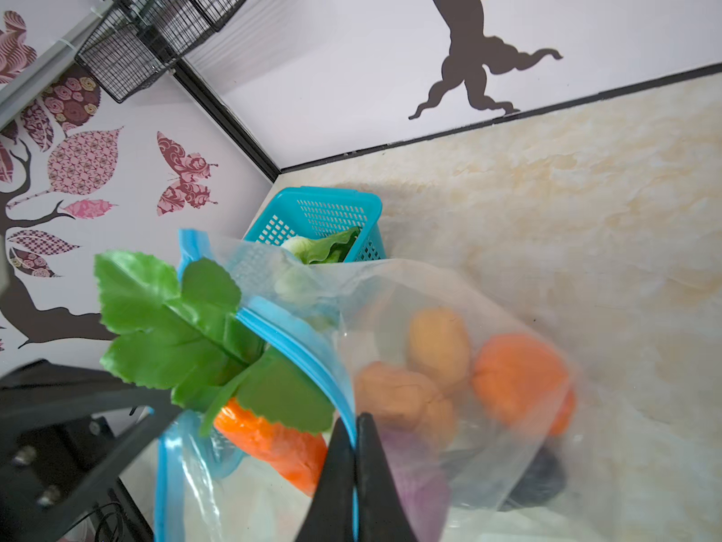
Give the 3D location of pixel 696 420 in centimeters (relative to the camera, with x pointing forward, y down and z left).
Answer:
(23.7, 10.4, -25.0)

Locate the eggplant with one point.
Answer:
[538, 473]

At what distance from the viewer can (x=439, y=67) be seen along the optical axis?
50.5 centimetres

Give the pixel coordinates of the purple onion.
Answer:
(416, 483)

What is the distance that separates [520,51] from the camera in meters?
0.448

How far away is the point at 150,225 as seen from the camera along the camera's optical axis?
0.663 meters

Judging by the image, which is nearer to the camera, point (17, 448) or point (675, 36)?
point (17, 448)

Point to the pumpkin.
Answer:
[519, 375]

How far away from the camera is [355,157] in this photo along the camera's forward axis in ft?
2.208

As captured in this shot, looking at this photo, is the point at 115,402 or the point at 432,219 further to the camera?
the point at 432,219

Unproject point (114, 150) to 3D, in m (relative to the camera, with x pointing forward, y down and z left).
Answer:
(0.604, -0.233, 0.509)

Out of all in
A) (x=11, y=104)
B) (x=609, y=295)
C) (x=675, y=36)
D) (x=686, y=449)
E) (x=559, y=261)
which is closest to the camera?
(x=686, y=449)

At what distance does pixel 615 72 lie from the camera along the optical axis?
0.424m

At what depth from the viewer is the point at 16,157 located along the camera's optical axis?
0.499 metres

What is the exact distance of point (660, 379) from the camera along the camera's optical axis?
257mm

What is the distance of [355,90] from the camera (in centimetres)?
59.1

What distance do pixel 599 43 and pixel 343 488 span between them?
0.579 metres

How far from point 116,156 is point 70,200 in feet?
0.387

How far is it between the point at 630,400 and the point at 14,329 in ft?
2.822

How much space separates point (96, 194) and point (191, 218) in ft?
0.598
